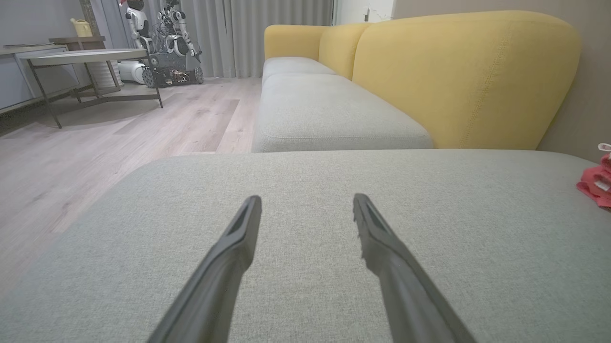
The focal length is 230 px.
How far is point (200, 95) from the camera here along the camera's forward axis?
246.3cm

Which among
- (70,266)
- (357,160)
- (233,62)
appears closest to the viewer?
(70,266)

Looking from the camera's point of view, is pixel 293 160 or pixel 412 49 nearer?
pixel 293 160

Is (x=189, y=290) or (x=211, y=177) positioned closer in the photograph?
(x=189, y=290)

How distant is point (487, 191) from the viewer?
35.5cm

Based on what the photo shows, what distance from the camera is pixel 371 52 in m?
1.28

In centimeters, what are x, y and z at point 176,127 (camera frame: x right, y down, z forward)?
(-90.9, -38.5, 162.5)

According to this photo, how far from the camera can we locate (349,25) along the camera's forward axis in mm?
1774

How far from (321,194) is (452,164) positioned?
0.28 m

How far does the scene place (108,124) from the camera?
5.410 feet

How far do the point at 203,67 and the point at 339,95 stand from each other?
319.5cm

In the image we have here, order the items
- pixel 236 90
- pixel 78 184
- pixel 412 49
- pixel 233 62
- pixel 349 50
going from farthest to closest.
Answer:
pixel 233 62 > pixel 236 90 > pixel 349 50 > pixel 78 184 > pixel 412 49

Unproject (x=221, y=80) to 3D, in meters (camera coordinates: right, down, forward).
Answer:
(-1.171, -1.420, 3.233)

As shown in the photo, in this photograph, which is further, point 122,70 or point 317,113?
point 122,70

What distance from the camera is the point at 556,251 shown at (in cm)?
26.2

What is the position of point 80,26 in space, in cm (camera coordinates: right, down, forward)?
(-218.3, -151.4, 211.2)

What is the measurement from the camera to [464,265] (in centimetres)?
24.6

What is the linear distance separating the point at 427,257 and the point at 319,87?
985 millimetres

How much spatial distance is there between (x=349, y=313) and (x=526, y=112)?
787 millimetres

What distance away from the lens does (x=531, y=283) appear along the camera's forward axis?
23.0cm

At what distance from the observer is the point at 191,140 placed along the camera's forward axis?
145.0 centimetres

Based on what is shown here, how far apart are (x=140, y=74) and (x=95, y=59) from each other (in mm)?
1489
